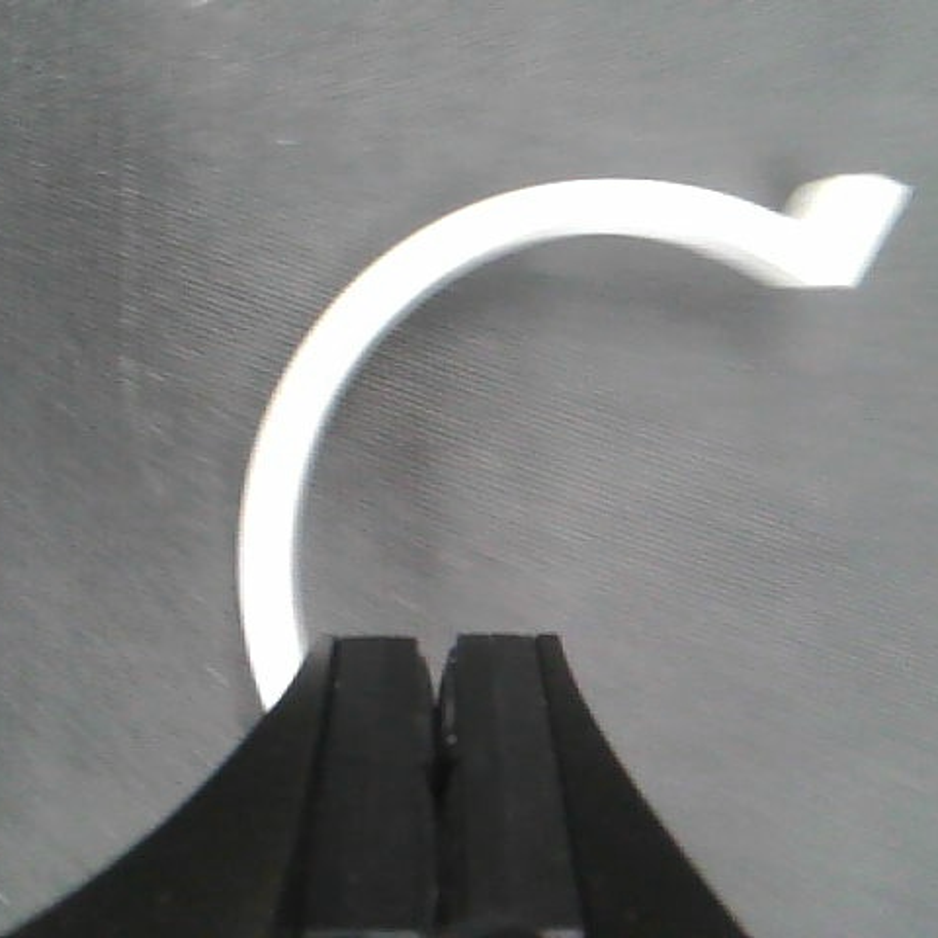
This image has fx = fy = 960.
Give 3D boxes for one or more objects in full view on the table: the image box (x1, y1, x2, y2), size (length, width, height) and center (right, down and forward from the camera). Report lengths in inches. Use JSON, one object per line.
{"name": "white curved plastic hook", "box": [238, 174, 909, 707], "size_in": [6.8, 2.3, 0.9], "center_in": [0.6, -1.2, 8.0]}

